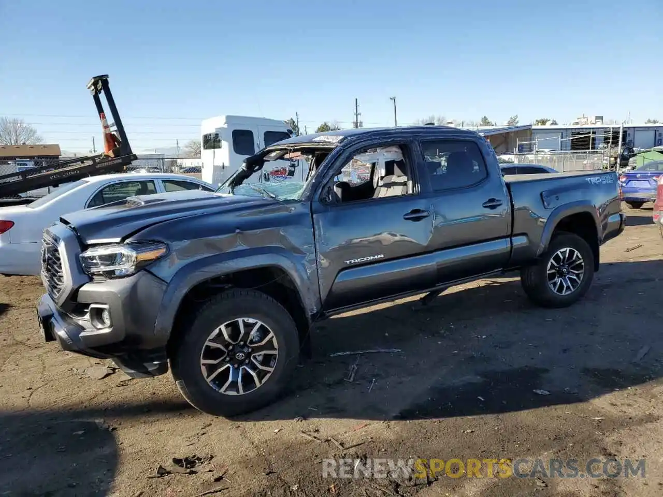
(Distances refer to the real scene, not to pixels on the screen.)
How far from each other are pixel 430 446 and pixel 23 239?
5.64 meters

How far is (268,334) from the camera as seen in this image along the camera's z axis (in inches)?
144

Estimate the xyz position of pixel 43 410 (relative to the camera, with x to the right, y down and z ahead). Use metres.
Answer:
(-2.16, 1.21, 3.79)

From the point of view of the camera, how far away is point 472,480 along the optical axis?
111 inches

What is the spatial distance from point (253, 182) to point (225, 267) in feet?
4.87

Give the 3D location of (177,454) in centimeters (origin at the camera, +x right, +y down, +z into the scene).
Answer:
(-97, 129, 318)

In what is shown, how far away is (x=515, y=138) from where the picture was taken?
127 feet

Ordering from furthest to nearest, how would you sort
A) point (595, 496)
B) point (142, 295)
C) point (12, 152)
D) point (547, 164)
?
point (12, 152)
point (547, 164)
point (142, 295)
point (595, 496)

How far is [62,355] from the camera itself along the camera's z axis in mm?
4898

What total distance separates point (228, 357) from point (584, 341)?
3360 mm

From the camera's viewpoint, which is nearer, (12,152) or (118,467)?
(118,467)

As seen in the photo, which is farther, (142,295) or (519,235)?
(519,235)

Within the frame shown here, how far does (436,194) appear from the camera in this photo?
456cm

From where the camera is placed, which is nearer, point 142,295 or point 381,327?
point 142,295

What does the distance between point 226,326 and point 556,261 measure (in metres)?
3.88

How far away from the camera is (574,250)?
5684 mm

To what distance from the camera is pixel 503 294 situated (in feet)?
21.5

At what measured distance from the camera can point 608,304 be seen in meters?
5.93

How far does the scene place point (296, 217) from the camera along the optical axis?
384 centimetres

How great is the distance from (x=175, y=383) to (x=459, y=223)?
9.15 feet

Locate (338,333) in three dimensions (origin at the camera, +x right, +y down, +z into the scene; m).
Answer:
(0.07, 0.89, 5.30)

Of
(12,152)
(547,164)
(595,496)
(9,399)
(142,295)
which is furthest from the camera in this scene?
(12,152)

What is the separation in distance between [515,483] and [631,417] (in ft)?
3.99
